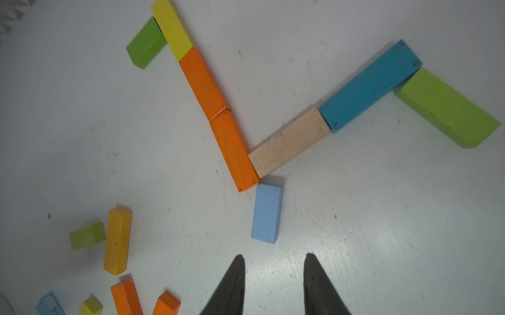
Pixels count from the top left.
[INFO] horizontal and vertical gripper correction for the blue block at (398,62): Right: 4.5 inches and up: 3.6 inches.
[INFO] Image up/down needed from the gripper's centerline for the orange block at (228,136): Up.
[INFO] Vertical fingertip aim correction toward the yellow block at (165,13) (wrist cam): Up.
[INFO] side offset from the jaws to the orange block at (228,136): Left: 1.7 inches.
